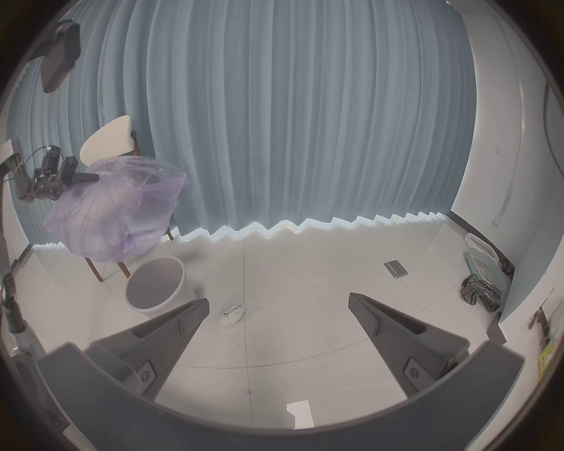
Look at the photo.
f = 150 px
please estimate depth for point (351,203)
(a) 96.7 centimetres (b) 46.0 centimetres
(a)

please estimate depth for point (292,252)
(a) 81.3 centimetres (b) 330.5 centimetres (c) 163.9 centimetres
(a)

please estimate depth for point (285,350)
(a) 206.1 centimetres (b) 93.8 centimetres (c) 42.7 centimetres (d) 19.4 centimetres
(c)

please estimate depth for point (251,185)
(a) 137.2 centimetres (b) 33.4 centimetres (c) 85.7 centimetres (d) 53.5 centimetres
(c)

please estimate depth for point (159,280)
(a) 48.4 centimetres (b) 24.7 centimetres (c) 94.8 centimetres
(a)

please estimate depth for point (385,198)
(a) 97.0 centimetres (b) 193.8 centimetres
(a)

